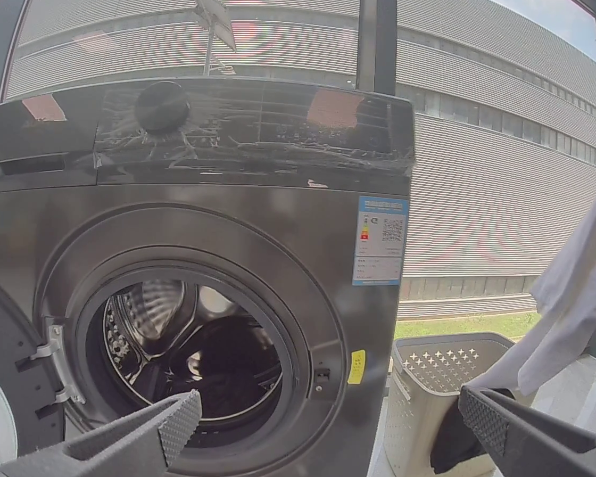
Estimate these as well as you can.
**Question:** Between the dark garment at pixel [454, 441] and the surface at [162, 225], what's the distance, in inches? A rough figure will do.
**Answer:** approx. 26 in

**Question:** Distance of the washing machine at pixel [220, 164] from the lens, in inches? A rough figure will do.
**Answer:** approx. 12 in

**Question:** Is the distance from the camera to the dark garment at pixel [454, 441] smaller than the distance from the camera to the surface at [370, 103]? (yes/no)
**Answer:** no

**Question:** How far away does the surface at [154, 180] sit from the point where this was shot, in inches? A rough figure will do.
**Answer:** approx. 11 in

**Question:** Estimate the true distance between the washing machine at pixel [220, 164] and the surface at [283, 125]. In inches, please. A rough figure will do.
**Answer:** approx. 3 in

**Question:** the depth at the surface at [402, 158], in inches? A rough figure will do.
**Answer:** approx. 12 in

